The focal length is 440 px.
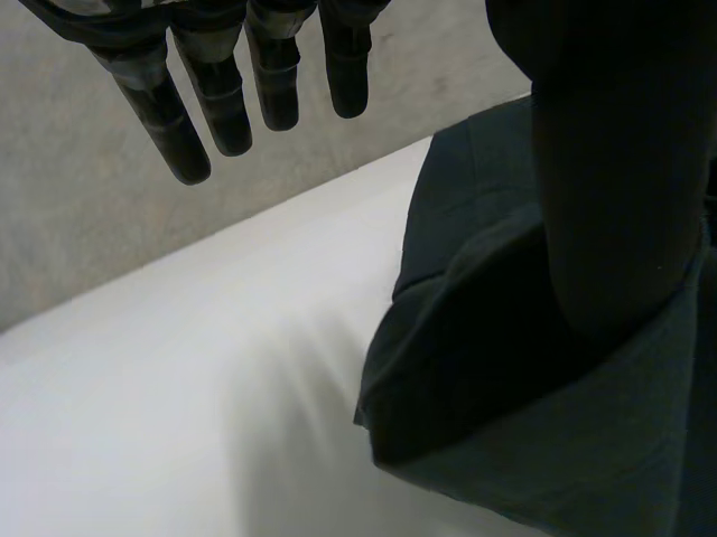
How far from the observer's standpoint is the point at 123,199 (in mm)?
610

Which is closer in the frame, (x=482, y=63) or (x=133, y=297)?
(x=133, y=297)

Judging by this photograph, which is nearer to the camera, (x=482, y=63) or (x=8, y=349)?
(x=8, y=349)

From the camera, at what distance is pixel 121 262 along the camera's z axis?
0.64 metres

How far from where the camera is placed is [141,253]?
0.64m

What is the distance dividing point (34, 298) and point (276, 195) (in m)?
0.37

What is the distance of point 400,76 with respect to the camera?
0.70 m

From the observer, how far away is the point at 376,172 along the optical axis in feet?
2.18

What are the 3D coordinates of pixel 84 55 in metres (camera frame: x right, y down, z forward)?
(-0.341, -0.270, 0.541)

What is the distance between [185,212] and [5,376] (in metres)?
0.29

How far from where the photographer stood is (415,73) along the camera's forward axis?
70.7 centimetres

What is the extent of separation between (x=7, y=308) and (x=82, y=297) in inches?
3.81

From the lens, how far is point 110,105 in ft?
1.86

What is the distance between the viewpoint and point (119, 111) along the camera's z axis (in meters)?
0.57

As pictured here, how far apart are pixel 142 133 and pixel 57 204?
0.15 m

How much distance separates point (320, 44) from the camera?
2.099ft

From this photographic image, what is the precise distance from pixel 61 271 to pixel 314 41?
19.13 inches

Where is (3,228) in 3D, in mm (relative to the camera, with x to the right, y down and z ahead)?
(-465, -57, 570)

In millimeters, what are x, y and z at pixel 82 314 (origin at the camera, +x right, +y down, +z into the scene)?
(-357, 55, 562)

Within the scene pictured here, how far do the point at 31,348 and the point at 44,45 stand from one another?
36.5cm
